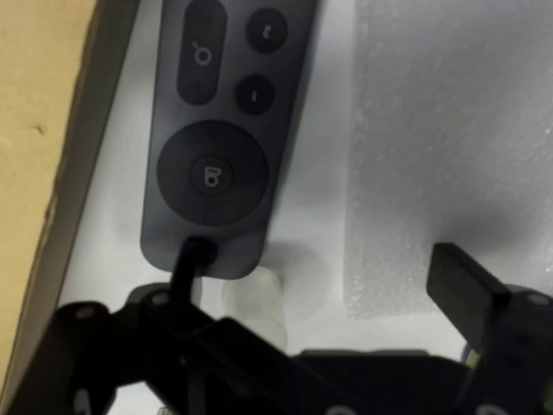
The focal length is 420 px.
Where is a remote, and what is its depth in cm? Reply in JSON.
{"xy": [233, 44], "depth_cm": 13.2}
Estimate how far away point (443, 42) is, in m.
0.132
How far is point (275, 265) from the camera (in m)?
0.169
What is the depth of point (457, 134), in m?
0.144
